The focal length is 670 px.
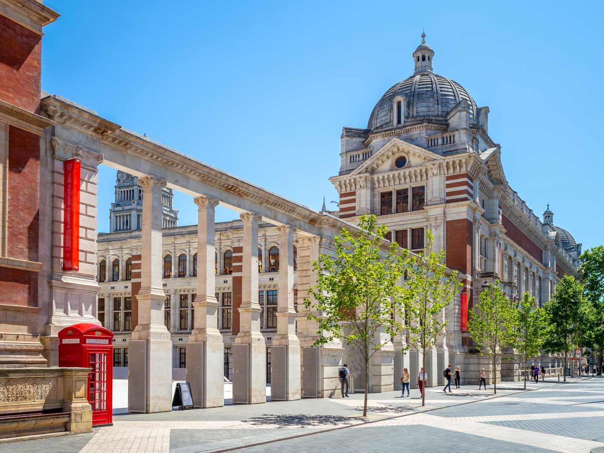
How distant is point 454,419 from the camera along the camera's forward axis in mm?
24993

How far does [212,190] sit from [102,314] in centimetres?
4282

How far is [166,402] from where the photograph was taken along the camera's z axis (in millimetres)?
24564

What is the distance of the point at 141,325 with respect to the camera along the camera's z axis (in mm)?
24233

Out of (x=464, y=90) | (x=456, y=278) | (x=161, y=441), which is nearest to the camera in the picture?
(x=161, y=441)

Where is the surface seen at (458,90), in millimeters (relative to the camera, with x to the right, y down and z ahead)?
(15409, -13443, 66019)

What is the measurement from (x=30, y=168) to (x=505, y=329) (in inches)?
1635

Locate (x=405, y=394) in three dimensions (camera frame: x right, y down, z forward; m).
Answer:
(6.09, 9.83, 39.32)

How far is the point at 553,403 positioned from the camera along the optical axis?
33931 millimetres

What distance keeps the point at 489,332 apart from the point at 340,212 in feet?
62.2

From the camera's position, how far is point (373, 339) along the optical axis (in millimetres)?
38535

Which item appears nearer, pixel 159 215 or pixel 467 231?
pixel 159 215

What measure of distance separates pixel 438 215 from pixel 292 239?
2749 centimetres

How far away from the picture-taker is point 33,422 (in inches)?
656

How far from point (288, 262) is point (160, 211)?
8.84 m

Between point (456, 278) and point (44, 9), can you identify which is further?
point (456, 278)

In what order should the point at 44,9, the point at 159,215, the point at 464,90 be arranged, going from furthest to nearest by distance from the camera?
the point at 464,90, the point at 159,215, the point at 44,9

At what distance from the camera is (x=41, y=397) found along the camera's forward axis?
17560 mm

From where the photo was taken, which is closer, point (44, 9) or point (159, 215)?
point (44, 9)

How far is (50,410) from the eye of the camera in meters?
17.7

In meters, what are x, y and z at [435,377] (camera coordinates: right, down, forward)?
(9.88, 11.20, 49.79)

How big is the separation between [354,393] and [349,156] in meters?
31.3

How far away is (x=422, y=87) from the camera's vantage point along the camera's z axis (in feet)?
213
